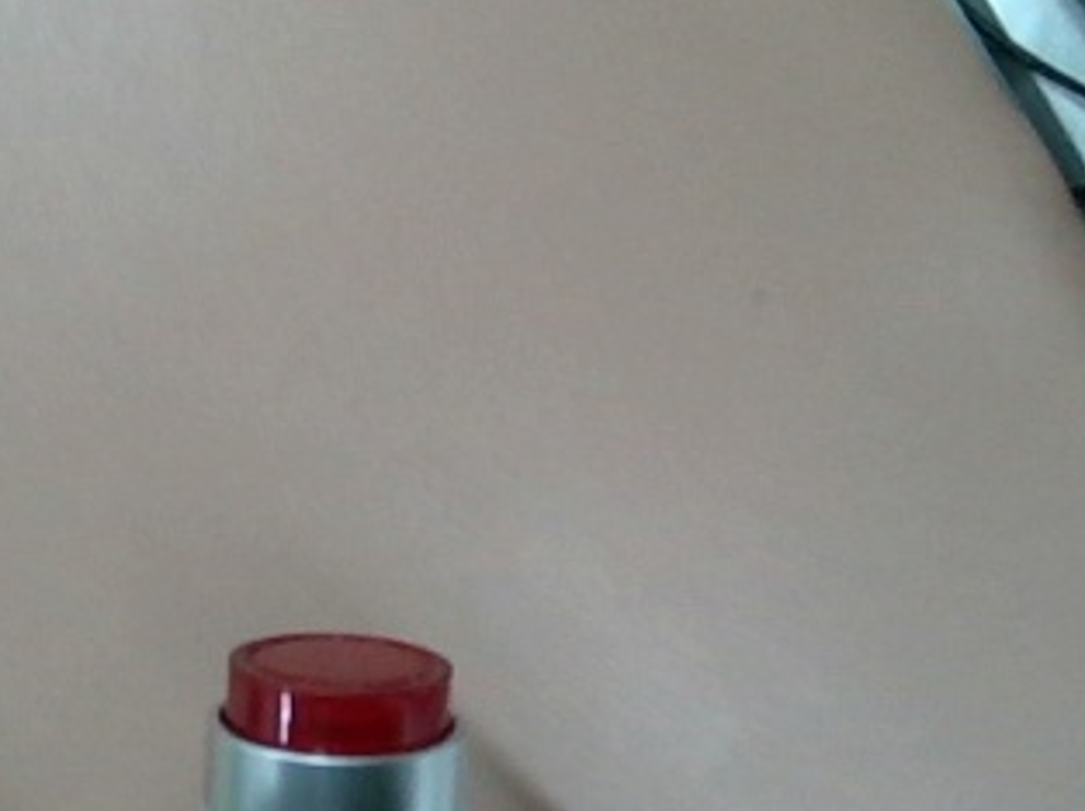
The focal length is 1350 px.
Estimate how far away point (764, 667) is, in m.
0.50
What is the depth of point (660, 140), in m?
0.47
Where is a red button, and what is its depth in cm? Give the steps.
Position in the image: (334, 694)
Edge pixels: (230, 694), (448, 694)
Span in the image = 448 - 230 = 218 px
Real span: about 2.3 cm
Distance from the camera = focal length * real span / span in the image = 1350 * 2.3 / 218 = 14.2 cm
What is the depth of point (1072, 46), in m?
0.49
